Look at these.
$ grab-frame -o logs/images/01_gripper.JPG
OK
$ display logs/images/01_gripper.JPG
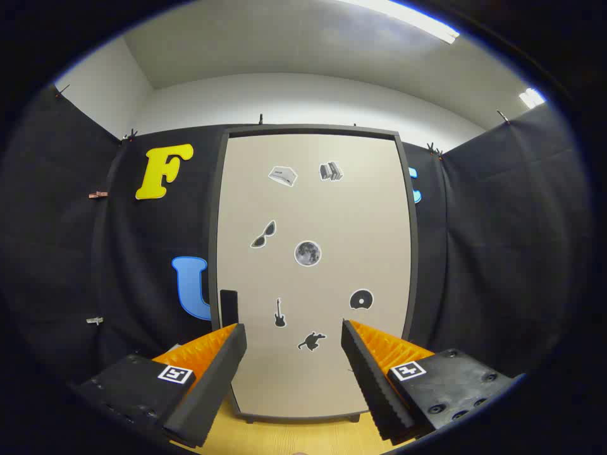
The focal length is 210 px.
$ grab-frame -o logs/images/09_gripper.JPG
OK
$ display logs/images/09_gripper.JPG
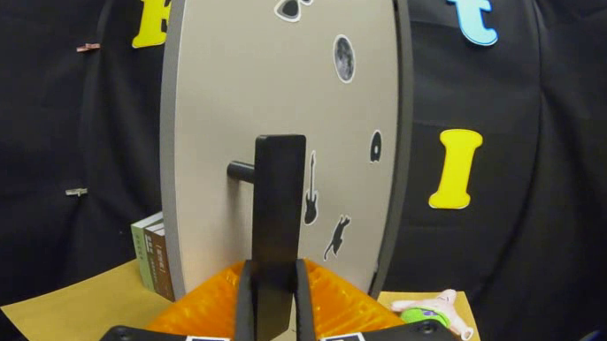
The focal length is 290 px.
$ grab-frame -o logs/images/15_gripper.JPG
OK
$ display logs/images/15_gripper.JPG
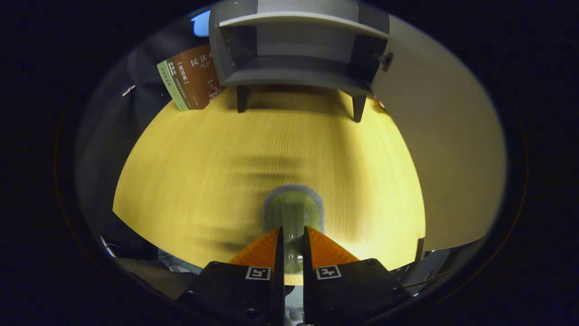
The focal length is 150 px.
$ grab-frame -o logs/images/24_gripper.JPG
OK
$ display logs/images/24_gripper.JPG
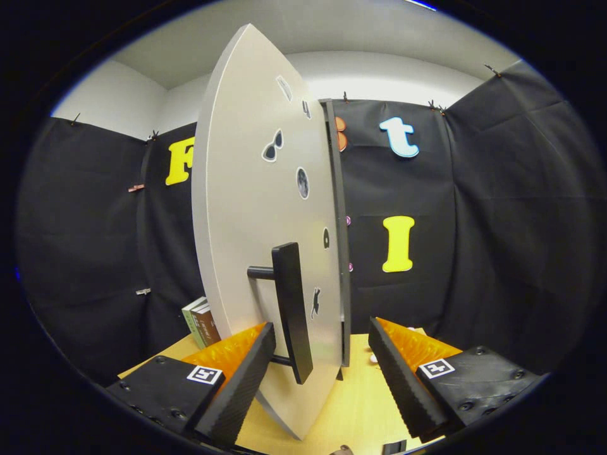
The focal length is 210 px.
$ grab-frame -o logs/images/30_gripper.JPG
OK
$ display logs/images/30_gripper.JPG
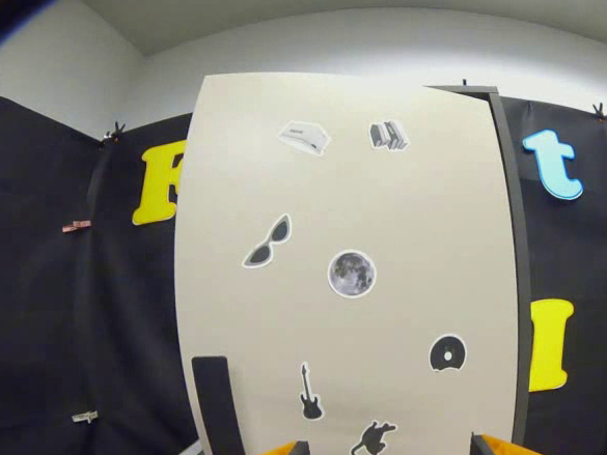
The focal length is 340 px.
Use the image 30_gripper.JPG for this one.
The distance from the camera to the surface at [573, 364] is 724 mm.
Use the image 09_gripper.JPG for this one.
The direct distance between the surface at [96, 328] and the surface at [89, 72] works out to 1159 mm.
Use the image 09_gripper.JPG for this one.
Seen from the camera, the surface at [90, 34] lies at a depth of 844 mm.
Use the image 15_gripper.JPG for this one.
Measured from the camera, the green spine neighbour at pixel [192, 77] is 155 mm away.
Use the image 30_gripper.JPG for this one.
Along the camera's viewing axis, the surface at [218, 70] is 1250 mm out.
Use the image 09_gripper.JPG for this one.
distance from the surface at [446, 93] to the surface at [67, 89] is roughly 1377 mm
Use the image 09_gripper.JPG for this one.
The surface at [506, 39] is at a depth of 709 mm.
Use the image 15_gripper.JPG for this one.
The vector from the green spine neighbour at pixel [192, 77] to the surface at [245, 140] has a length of 168 mm.
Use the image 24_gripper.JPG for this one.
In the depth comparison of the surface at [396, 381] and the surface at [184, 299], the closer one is the surface at [396, 381].
